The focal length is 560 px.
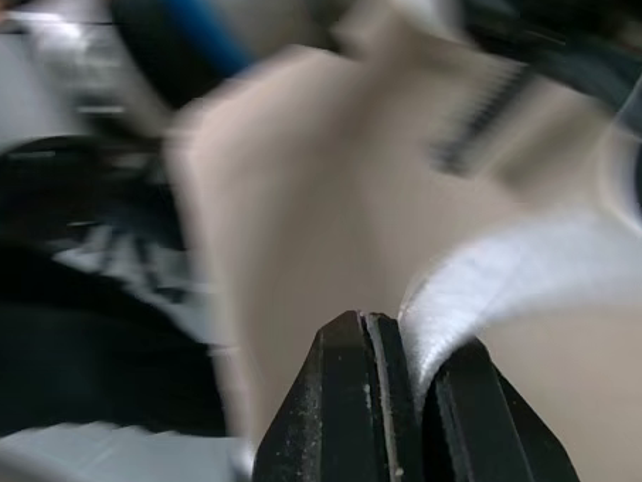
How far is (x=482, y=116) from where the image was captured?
177mm

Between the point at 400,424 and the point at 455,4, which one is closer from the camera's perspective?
the point at 400,424

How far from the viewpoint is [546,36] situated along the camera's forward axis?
5.58 inches

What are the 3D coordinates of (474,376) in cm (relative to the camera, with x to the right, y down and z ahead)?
(1.9, 1.7, 6.7)

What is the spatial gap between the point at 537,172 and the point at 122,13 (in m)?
0.160

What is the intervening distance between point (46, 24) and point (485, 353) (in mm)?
212

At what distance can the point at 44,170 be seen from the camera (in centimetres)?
21.7

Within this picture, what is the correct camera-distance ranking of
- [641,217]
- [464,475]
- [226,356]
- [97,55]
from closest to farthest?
[464,475]
[641,217]
[97,55]
[226,356]

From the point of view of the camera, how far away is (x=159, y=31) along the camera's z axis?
19.9 cm

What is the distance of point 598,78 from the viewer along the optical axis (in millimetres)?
135

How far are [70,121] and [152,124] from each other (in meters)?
0.030

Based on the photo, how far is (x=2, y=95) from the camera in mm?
212

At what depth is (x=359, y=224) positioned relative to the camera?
25.4cm

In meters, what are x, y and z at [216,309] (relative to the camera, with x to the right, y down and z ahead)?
(-0.058, 0.038, 0.309)

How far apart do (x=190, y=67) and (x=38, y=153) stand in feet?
0.218

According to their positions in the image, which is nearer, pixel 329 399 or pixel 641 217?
pixel 329 399

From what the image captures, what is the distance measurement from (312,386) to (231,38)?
0.533 ft

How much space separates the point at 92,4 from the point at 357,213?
0.437 feet

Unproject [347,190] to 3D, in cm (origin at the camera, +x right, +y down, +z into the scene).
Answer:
(1.3, -2.4, 26.7)

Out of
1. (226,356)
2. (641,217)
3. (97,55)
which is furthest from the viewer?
(226,356)

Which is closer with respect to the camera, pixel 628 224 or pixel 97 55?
pixel 628 224

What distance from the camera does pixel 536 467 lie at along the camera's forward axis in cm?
6.0

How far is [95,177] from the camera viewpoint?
0.750ft
